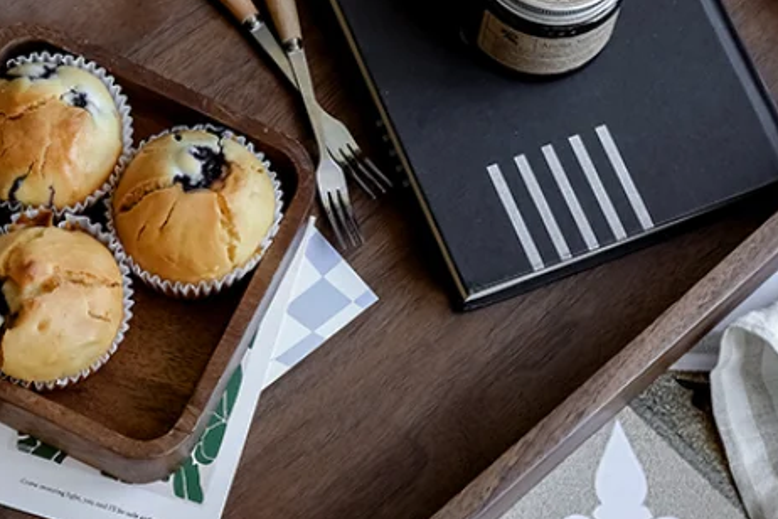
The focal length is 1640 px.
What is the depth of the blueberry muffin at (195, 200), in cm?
80.6
